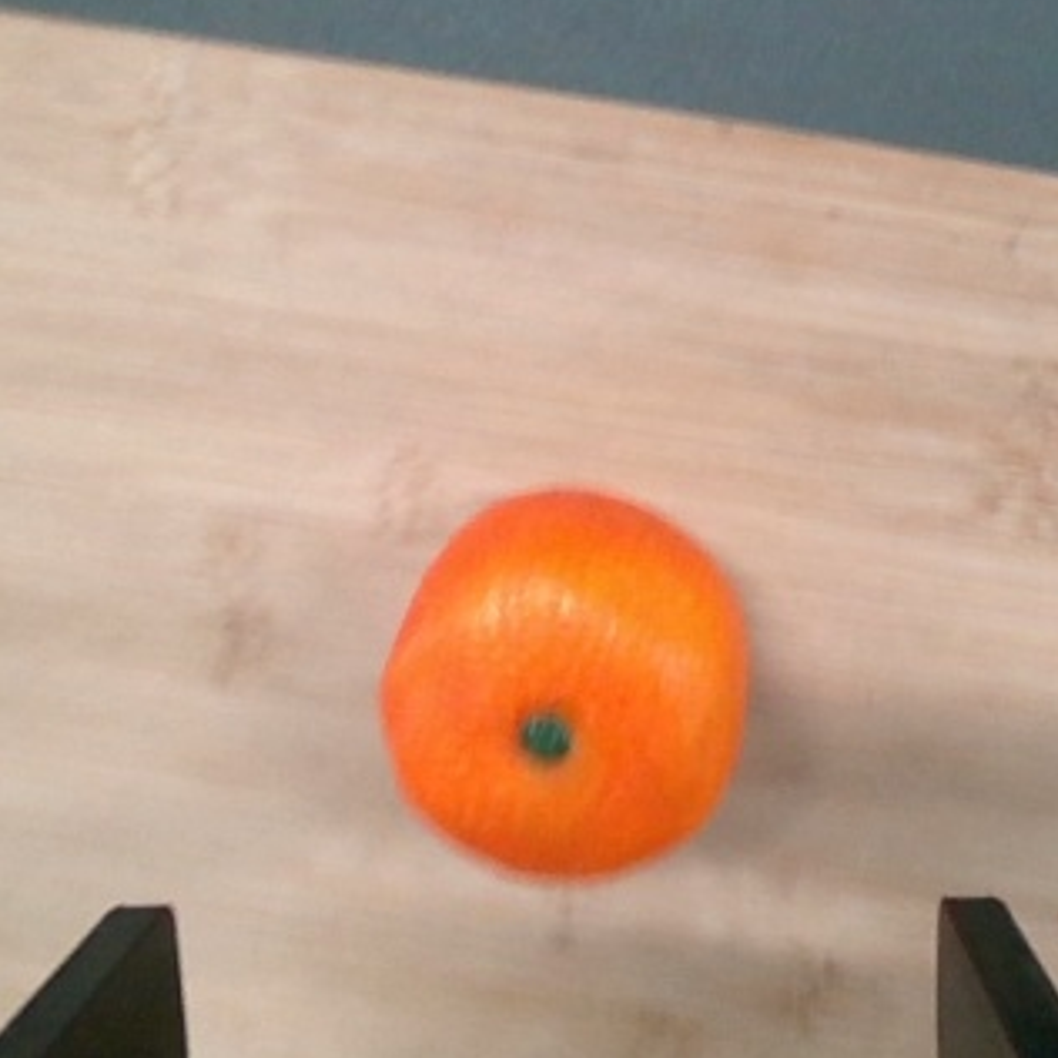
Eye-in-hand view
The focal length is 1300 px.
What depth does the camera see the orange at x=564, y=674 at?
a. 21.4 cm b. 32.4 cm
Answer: a.
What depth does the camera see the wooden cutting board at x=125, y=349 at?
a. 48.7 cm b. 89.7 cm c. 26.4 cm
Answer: c.
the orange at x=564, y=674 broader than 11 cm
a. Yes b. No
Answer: b.
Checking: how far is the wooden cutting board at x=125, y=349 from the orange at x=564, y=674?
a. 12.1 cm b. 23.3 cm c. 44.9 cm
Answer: a.
